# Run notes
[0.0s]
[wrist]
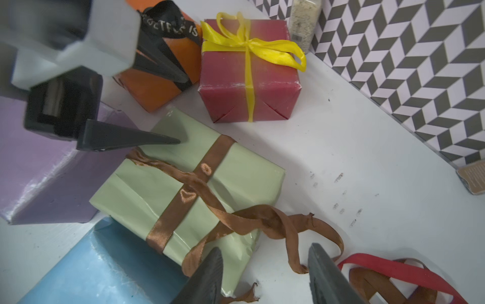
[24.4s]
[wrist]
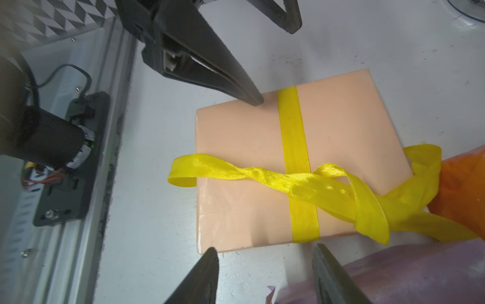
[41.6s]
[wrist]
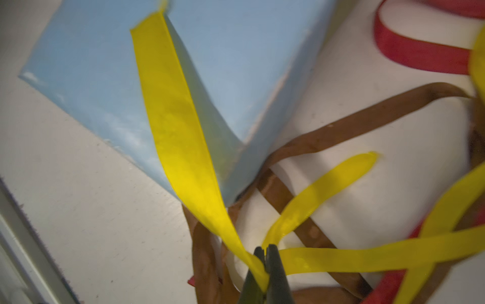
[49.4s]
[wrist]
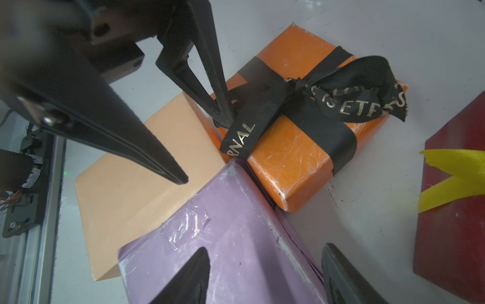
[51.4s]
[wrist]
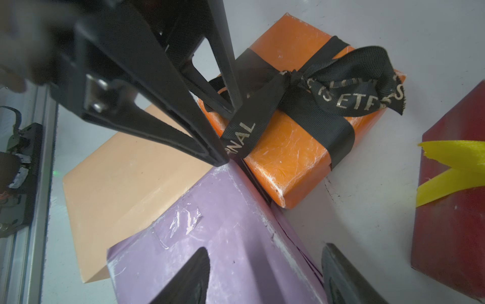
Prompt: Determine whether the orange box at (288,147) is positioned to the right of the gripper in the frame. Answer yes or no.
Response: yes

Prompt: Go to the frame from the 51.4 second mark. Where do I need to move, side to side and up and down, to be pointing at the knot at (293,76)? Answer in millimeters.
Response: right: 38 millimetres, up: 79 millimetres

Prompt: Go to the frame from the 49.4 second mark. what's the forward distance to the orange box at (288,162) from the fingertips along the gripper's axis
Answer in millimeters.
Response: 66 millimetres

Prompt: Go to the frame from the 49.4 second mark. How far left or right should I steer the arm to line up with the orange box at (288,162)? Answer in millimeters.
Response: right: 32 millimetres

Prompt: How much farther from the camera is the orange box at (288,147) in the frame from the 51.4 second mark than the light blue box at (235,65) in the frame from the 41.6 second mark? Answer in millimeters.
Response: 57 millimetres

